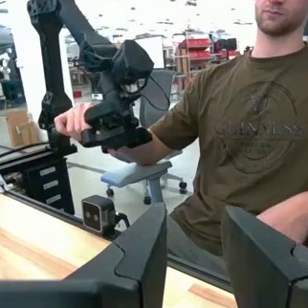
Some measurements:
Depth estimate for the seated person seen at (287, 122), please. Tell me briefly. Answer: Along the camera's viewing axis, the seated person seen at (287, 122) is 0.56 m out.
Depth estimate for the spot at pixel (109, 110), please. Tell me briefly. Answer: Along the camera's viewing axis, the spot at pixel (109, 110) is 0.53 m out.
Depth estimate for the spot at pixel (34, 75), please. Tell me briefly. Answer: Along the camera's viewing axis, the spot at pixel (34, 75) is 3.68 m out.
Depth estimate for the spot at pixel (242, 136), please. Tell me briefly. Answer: Along the camera's viewing axis, the spot at pixel (242, 136) is 0.61 m out.
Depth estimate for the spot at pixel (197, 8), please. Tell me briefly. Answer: Along the camera's viewing axis, the spot at pixel (197, 8) is 4.29 m out.
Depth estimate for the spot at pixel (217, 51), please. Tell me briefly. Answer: Along the camera's viewing axis, the spot at pixel (217, 51) is 4.22 m out.
